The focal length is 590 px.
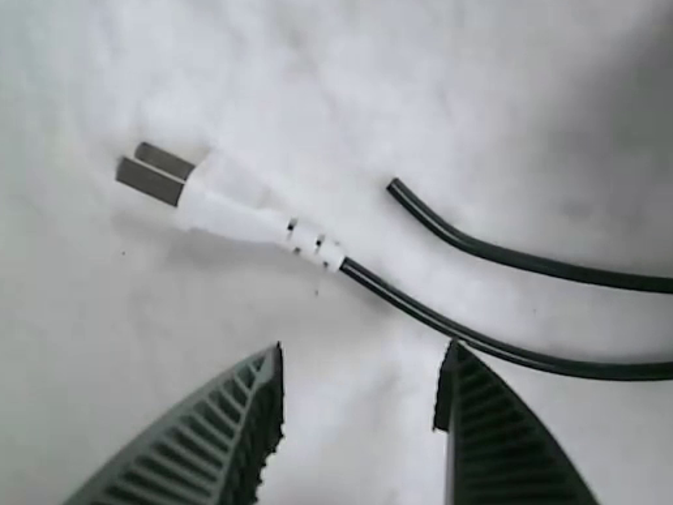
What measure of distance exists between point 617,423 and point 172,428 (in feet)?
0.338

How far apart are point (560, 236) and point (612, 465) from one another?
0.056 metres

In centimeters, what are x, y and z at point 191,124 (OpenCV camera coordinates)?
(-3.5, -3.1, 14.2)

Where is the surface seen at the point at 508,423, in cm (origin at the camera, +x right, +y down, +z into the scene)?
(2.8, 2.8, 9.6)

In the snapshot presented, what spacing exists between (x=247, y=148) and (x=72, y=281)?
0.059 metres

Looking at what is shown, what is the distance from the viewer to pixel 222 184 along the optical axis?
0.427 feet

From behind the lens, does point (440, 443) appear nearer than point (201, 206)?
No

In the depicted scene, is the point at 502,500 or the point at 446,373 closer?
the point at 502,500

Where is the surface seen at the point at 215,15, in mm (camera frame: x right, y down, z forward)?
(-28, -55, 138)

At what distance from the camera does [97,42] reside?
0.142m

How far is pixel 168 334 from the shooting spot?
0.497ft

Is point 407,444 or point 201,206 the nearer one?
point 201,206

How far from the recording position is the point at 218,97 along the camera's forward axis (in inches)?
5.53

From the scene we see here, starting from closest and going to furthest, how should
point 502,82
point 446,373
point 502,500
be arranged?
point 502,500 < point 446,373 < point 502,82

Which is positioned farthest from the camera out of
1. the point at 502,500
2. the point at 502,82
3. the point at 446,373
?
the point at 502,82

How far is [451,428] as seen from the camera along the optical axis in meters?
0.097

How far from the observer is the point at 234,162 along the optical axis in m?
0.142

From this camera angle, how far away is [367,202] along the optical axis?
14.0 centimetres

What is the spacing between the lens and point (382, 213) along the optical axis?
0.139 m

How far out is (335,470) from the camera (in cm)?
15.1

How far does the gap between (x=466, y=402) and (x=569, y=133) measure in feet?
0.217

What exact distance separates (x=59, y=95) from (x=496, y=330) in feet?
0.398

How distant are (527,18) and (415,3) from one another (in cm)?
2.4
